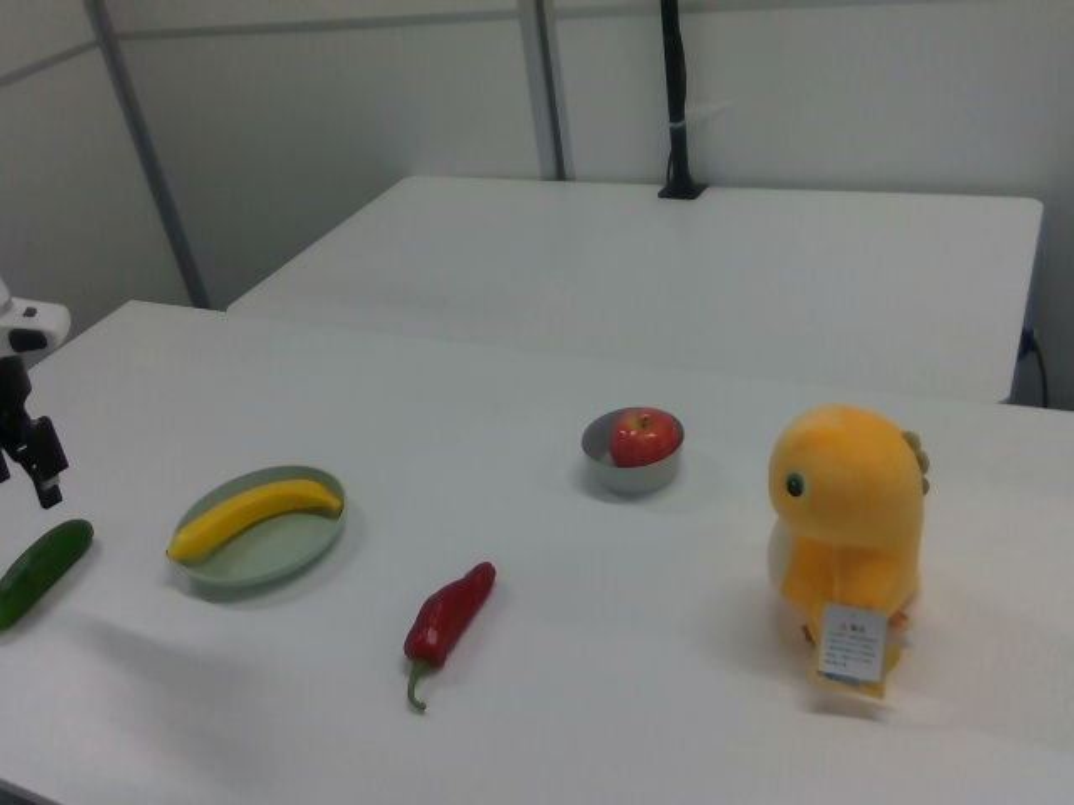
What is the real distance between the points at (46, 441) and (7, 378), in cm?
7.2
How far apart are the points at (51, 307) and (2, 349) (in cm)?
6.7
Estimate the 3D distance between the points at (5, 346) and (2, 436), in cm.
10.5
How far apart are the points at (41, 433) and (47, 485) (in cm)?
6.5
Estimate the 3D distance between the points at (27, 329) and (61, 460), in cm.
14.0
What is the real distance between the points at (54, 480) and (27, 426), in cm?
7.4
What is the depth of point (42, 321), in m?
0.986
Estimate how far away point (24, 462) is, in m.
1.027
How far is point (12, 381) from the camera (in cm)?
100.4
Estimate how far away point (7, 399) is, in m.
1.003
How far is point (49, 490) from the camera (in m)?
1.044
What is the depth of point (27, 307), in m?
1.001
